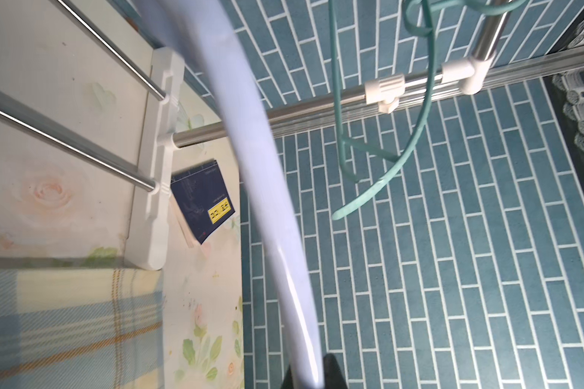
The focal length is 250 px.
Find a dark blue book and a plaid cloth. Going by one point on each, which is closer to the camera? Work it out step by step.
Dark blue book: at (200, 194), depth ~ 53.4 cm
Plaid cloth: at (63, 331), depth ~ 26.9 cm
Depths: 26.9 < 53.4
Closer: plaid cloth
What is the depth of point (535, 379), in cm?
50.4
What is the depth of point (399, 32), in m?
0.501
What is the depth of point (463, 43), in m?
0.538
